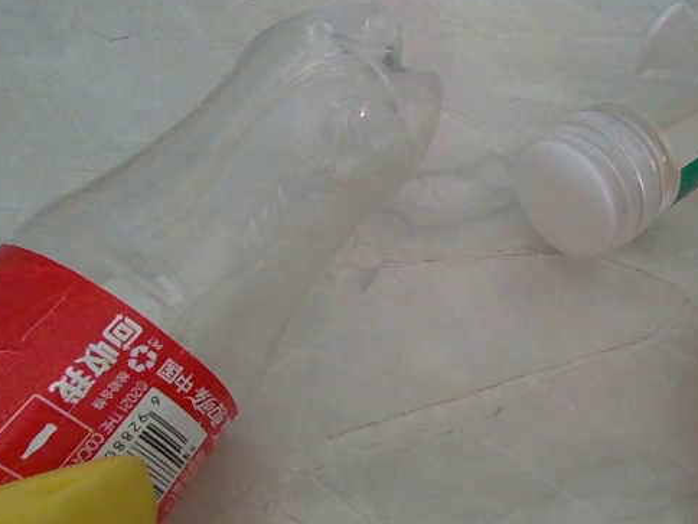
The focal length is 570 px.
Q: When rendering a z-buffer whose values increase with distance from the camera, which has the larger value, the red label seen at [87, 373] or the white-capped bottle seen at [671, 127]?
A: the white-capped bottle
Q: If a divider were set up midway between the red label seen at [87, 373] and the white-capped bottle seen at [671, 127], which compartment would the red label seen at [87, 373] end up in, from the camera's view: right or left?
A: left
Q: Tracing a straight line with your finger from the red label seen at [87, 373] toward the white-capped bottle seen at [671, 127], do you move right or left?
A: right
